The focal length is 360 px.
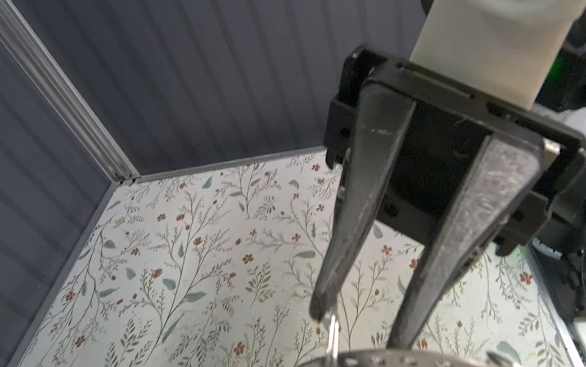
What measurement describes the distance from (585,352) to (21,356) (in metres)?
0.730

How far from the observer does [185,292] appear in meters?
0.551

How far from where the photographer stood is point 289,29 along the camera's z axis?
60.3 cm

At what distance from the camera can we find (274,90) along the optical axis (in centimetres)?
68.3

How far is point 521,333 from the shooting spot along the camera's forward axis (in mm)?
378

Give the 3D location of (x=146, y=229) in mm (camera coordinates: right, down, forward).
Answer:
(-256, 76, 668)

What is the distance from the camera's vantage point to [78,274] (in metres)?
0.640

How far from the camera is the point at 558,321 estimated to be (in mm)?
374

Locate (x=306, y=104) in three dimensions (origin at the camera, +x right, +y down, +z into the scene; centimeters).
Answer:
(2.9, -14.3, 69.8)

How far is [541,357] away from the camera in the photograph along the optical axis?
14.09 inches

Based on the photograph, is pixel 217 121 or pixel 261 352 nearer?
pixel 261 352

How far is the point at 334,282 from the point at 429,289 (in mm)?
28

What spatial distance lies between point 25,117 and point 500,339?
787 millimetres

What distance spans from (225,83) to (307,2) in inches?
8.16

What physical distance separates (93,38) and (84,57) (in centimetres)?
4.4

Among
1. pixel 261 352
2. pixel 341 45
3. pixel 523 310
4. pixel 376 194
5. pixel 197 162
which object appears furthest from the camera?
pixel 197 162

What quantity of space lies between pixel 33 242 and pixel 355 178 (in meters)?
0.697

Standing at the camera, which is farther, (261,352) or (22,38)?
(22,38)

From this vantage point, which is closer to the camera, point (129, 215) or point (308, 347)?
point (308, 347)

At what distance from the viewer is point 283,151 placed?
711 mm

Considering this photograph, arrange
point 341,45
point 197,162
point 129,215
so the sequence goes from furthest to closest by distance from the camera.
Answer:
point 197,162
point 129,215
point 341,45

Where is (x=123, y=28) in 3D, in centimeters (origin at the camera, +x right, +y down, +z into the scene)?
(-27.9, -24.2, 63.2)

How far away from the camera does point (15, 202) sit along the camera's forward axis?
0.625m
